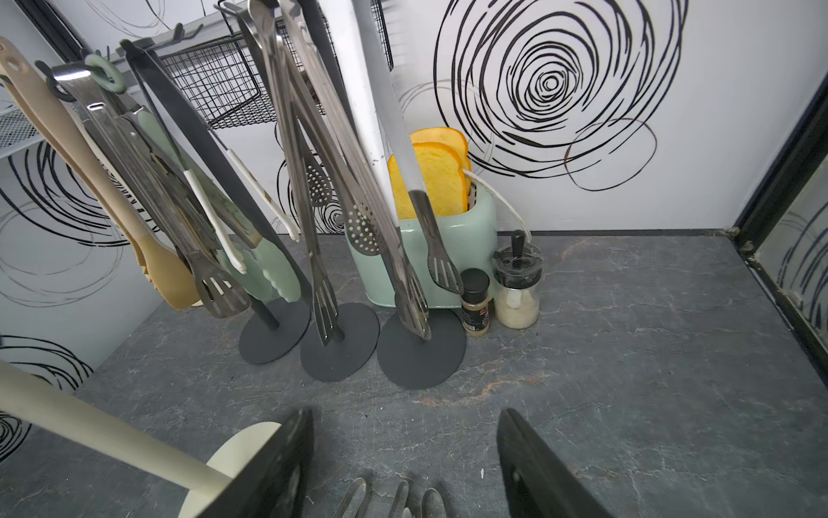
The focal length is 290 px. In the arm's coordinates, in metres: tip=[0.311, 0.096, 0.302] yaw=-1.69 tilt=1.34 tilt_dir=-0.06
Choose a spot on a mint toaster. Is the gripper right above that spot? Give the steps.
Mint toaster: pixel (470, 243)
Going straight down, the gripper lands: below the image
Gap right in the image ≈ 0.048 m
Gap up in the image ≈ 0.266 m
Image right, in the arm's axes = (cos(yaw), sin(yaw)) = (cos(-1.69), sin(-1.69)) = (-0.119, -0.993)
Image up, in the arm's axes = (-sin(yaw), cos(yaw)) = (0.993, -0.119)
Move = gap right × image right + gap up × image up = 0.048 × (-0.119, -0.993) + 0.266 × (0.993, -0.119) = (0.258, -0.079) m
Target = tip + move = (0.311, 0.096) + (0.258, -0.079) = (0.569, 0.017) m
Distance to move = √(0.258² + (-0.079)²) = 0.270 m
Lined up (within 0.02 m)? 0.270 ≥ 0.02, so no
